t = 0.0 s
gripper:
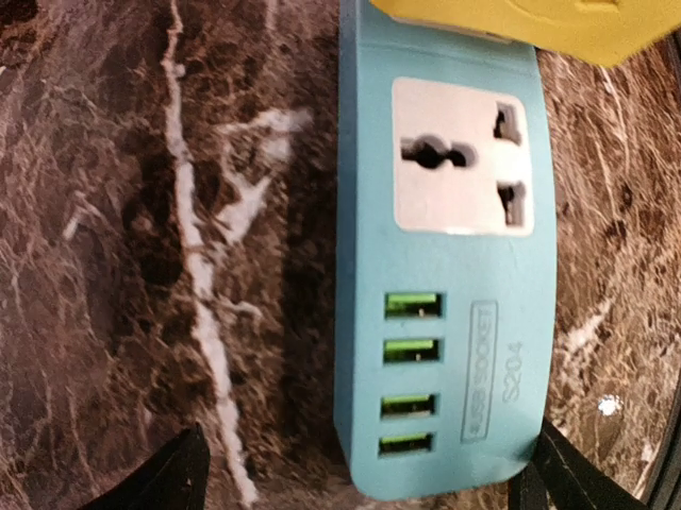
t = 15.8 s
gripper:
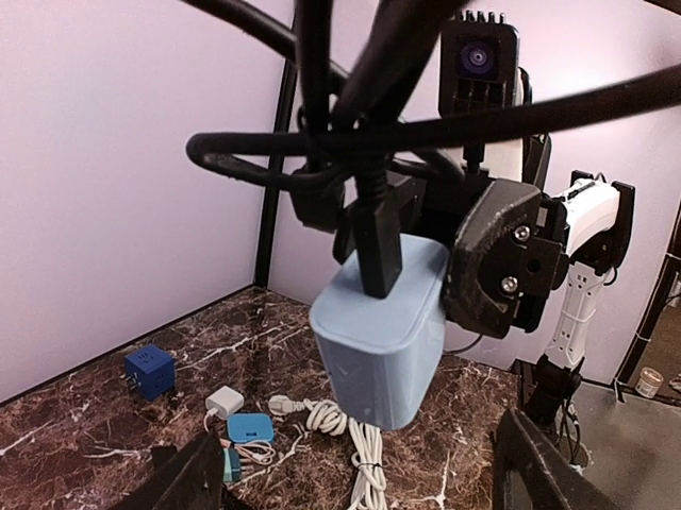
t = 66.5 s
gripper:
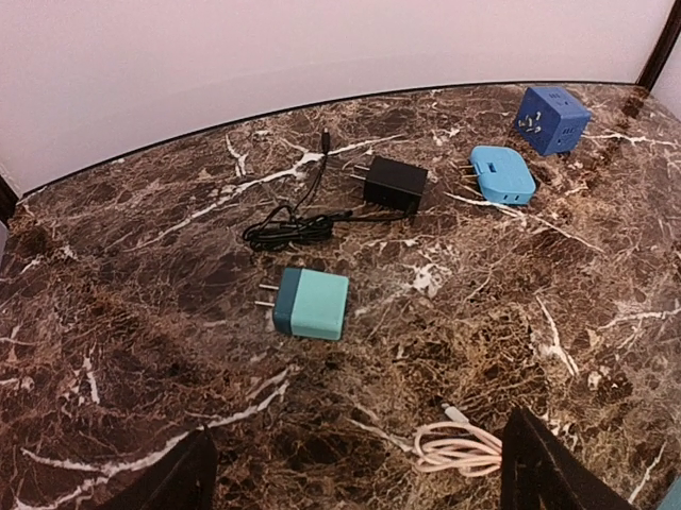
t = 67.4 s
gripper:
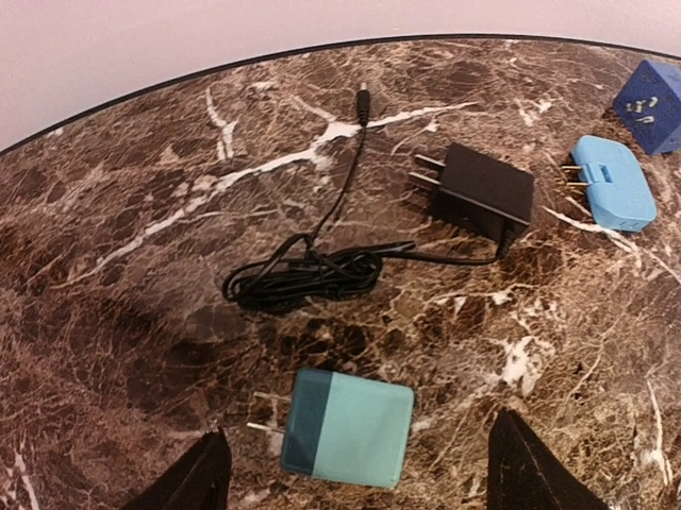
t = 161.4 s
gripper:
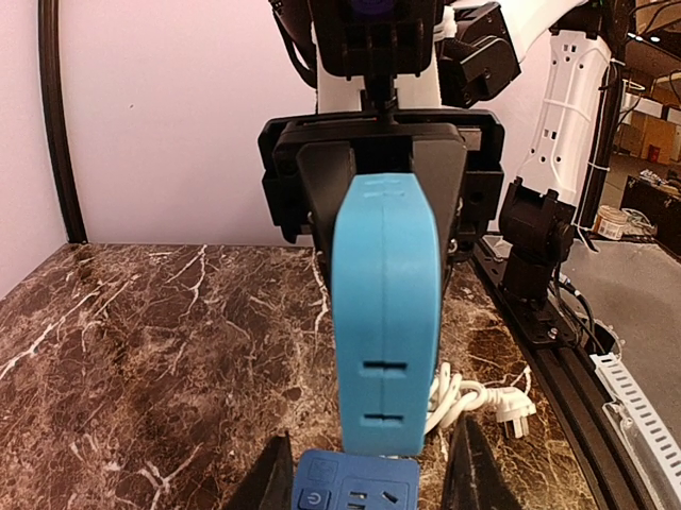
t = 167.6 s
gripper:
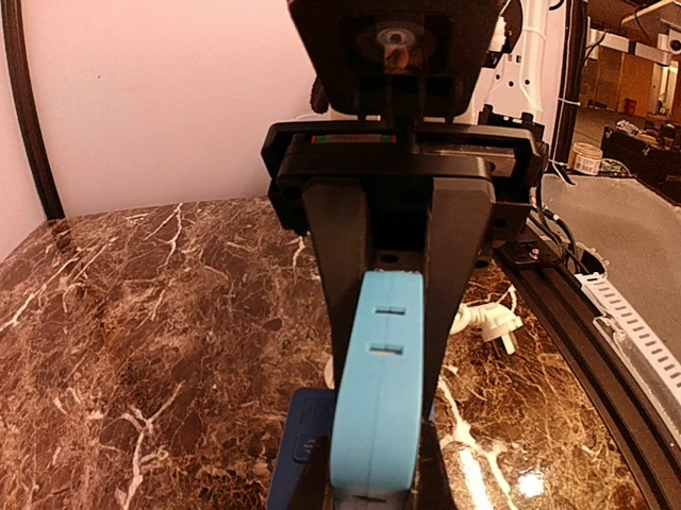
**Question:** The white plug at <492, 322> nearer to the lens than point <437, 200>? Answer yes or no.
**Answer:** No

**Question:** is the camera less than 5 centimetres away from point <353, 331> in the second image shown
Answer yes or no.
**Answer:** No

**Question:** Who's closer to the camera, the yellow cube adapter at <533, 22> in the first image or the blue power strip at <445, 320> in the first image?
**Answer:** The yellow cube adapter

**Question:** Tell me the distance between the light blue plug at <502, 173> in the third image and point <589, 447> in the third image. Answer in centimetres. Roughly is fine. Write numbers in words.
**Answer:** Twenty-five centimetres

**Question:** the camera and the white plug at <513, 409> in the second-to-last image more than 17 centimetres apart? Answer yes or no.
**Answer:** Yes

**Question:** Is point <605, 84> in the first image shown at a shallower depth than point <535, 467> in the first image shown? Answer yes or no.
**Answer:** No

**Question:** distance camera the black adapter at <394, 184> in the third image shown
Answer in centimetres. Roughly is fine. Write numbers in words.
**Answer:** Twenty-nine centimetres

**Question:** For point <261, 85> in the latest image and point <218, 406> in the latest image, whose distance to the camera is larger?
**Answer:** Point <261, 85> in the latest image

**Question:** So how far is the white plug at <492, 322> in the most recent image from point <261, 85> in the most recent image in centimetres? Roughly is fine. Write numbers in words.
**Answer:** Forty-eight centimetres

